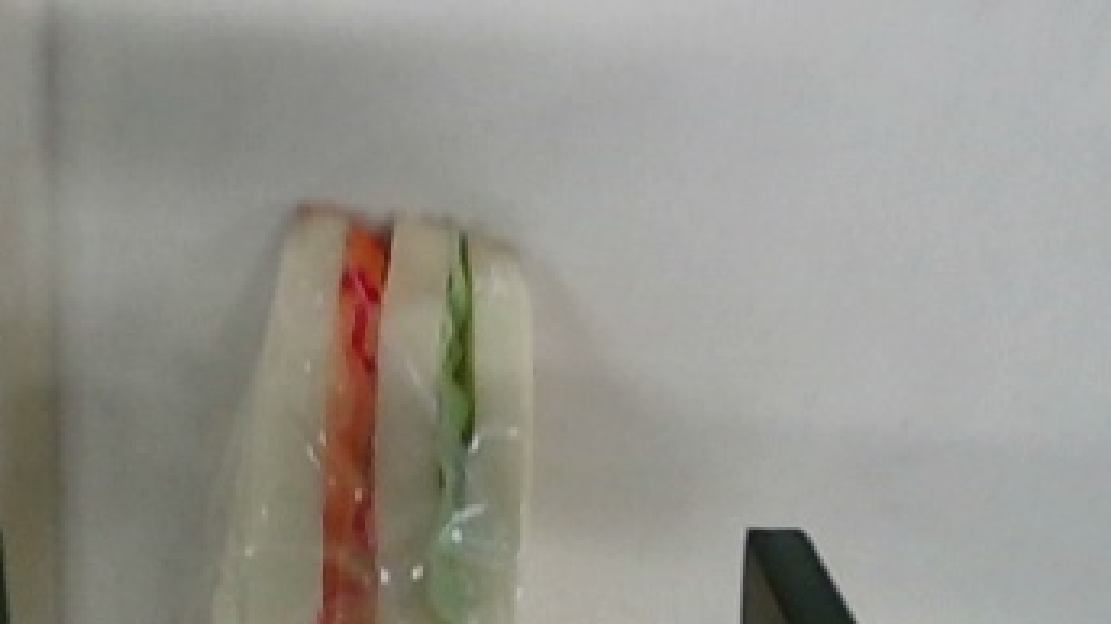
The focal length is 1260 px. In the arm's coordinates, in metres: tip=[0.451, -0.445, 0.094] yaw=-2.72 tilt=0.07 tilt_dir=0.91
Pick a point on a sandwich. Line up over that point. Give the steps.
Sandwich: at (373, 612)
Going straight down, the gripper lands at: (429, 362)
Gap right in the image ≈ -0.010 m
Gap up in the image ≈ -0.044 m
Image right, in the arm's axes = (cos(yaw), sin(yaw)) = (cos(-2.72), sin(-2.72)) = (-0.912, -0.409)
Image up, in the arm's axes = (-sin(yaw), cos(yaw)) = (0.409, -0.912)
Move = gap right × image right + gap up × image up = -0.010 × (-0.912, -0.409) + (-0.044) × (0.409, -0.912) = (-0.009, 0.044) m
Target = tip + move = (0.451, -0.445) + (-0.009, 0.044) = (0.442, -0.401) m
Length of the move = √((-0.009)² + 0.044²) = 0.045 m
Lined up to begin with (within 0.02 m)? 0.045 ≥ 0.02, so no
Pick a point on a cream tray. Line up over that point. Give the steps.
Cream tray: at (889, 92)
Going straight down, the gripper lands at: (429, 362)
Gap right in the image ≈ 0.086 m
Gap up in the image ≈ 0.046 m
Image right, in the arm's axes = (cos(yaw), sin(yaw)) = (cos(-2.72), sin(-2.72)) = (-0.912, -0.409)
Image up, in the arm's axes = (-sin(yaw), cos(yaw)) = (0.409, -0.912)
Move = gap right × image right + gap up × image up = 0.086 × (-0.912, -0.409) + 0.046 × (0.409, -0.912) = (-0.060, -0.077) m
Target = tip + move = (0.451, -0.445) + (-0.060, -0.077) = (0.391, -0.522) m
Length of the move = √((-0.060)² + (-0.077)²) = 0.098 m
Lined up to begin with (within 0.02 m)? 0.098 ≥ 0.02, so no
